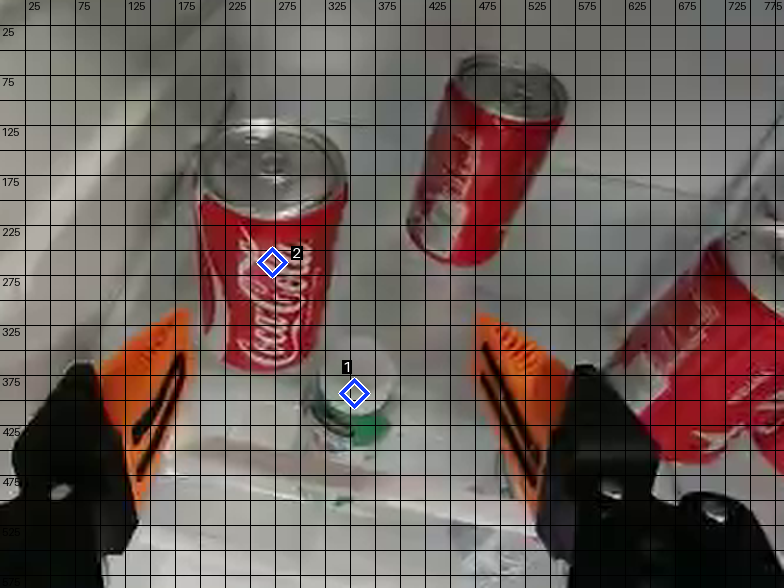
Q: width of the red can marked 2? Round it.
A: 2 inches
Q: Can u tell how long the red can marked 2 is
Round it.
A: 4 inches
